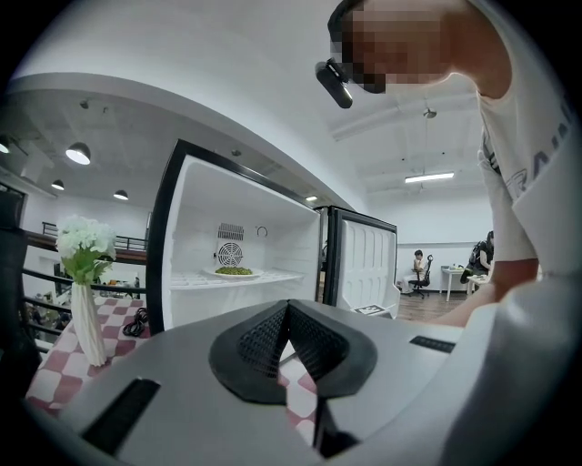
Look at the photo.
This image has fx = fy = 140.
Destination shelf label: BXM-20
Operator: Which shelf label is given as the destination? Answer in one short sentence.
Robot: The destination shelf label is BXM-20.
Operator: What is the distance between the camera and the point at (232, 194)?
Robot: It's roughly 27.6 cm from the lens.
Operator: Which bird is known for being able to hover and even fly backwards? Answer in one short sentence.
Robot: The hummingbird can hover and fly backwards.
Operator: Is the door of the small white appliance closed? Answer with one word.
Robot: No
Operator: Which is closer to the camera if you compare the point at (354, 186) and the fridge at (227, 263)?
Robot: It looks like the fridge at (227, 263) is nearer.
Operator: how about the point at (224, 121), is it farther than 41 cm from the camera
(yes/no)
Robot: yes
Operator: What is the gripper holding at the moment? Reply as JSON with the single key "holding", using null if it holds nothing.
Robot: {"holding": null}
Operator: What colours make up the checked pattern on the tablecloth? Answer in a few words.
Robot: Pinkish red and white
